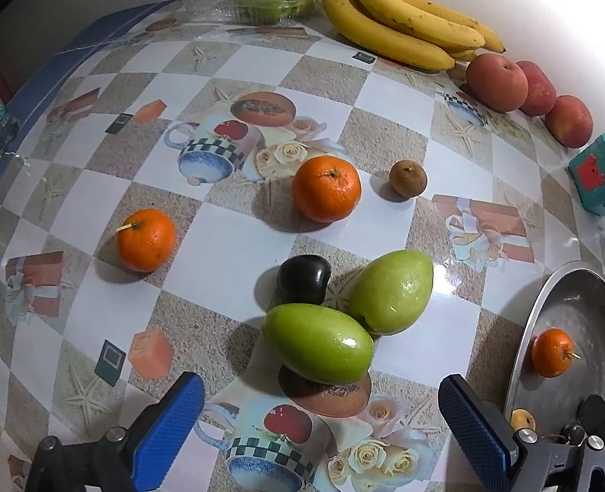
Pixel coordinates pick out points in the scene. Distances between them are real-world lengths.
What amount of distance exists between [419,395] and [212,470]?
0.132 metres

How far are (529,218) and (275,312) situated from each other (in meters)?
0.229

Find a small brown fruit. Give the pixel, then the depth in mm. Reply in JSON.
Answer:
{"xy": [408, 177], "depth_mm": 167}

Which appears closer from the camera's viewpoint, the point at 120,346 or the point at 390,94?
the point at 120,346

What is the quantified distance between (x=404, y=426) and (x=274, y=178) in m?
0.177

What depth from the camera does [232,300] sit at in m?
0.155

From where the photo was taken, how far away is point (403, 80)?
0.233 m

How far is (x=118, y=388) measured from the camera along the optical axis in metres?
0.129

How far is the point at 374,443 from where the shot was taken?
12.9 centimetres

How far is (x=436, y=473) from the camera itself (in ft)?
0.394

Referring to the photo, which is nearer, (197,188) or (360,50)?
(197,188)

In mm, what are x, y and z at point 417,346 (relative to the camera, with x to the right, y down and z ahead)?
(69, 58, 151)

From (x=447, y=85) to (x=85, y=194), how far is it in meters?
0.358

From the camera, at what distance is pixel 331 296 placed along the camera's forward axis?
0.160 m

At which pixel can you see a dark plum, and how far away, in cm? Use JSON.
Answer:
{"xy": [304, 279], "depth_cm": 14.1}

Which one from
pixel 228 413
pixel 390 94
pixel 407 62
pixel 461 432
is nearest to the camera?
pixel 461 432

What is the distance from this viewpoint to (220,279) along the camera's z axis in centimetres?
15.9

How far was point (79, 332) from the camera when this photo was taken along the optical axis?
13.9 centimetres

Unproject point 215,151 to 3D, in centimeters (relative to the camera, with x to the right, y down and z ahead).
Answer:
(-6.3, -7.0, 19.0)
